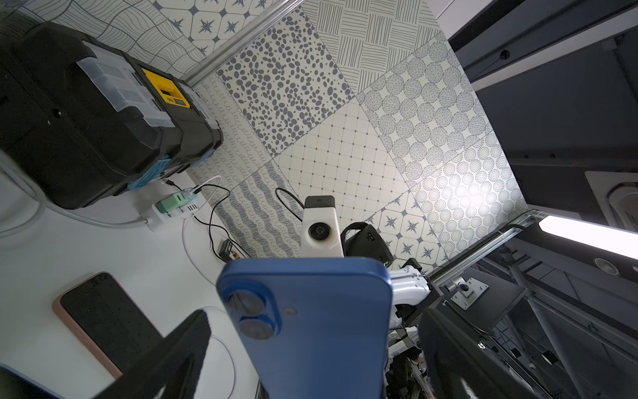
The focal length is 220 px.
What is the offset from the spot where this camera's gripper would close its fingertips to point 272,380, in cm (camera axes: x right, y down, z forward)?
(-2.6, 5.6, 4.1)

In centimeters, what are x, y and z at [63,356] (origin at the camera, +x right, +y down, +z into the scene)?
(-27.7, 16.8, 24.6)

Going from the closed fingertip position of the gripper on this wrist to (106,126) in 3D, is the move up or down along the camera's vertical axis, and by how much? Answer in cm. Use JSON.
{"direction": "up", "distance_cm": 13.6}

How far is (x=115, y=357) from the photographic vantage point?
0.905 ft

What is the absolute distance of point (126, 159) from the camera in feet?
1.04

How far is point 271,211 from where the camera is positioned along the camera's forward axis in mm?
762

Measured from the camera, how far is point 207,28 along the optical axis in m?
0.58

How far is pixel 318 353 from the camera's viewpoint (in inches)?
4.69

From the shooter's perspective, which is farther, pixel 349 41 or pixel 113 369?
pixel 349 41

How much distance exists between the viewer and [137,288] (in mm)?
360

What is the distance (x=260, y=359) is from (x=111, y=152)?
34.0cm

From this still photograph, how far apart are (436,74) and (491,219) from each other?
0.51 metres

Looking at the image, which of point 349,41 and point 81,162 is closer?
point 81,162

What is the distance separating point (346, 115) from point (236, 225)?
50.5 cm

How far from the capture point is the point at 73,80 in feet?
0.94

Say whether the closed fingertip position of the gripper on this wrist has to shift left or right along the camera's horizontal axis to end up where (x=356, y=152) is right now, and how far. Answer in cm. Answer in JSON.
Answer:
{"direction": "right", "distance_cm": 13.7}

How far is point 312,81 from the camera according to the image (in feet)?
2.34

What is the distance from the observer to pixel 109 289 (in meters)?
0.31

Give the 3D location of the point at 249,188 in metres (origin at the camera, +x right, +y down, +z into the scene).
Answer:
(-0.220, -0.019, 0.752)

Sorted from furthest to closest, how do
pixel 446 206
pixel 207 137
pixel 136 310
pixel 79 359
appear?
pixel 446 206, pixel 207 137, pixel 136 310, pixel 79 359

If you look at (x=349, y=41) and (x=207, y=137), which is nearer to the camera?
(x=207, y=137)

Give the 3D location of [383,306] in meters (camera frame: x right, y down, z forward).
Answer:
(0.031, 0.047, 0.100)

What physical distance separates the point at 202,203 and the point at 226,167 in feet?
0.46

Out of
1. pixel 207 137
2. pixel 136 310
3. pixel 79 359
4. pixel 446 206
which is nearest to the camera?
pixel 79 359

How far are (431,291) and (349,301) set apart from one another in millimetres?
458

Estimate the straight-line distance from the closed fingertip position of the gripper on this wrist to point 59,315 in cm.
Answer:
34.8
